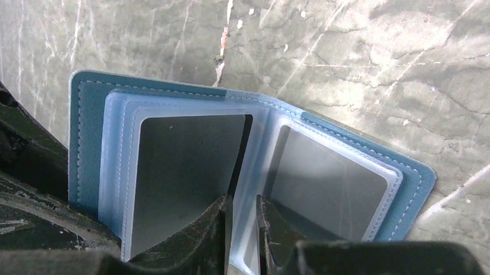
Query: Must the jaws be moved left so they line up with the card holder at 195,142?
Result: yep
